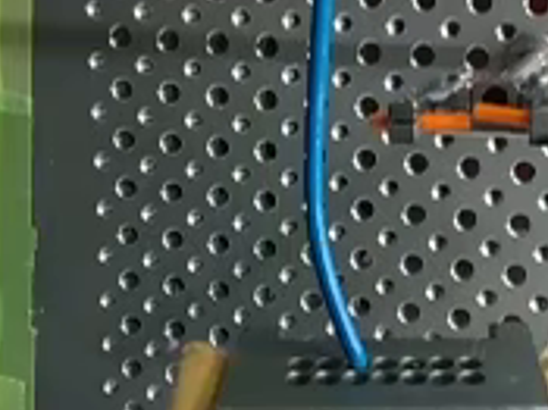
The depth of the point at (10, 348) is 41.2cm.
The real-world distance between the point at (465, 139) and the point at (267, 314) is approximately 10.4cm.
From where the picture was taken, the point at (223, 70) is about 35.4cm away.
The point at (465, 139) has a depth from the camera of 32.8cm.
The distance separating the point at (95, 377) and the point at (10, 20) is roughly 14.6cm.
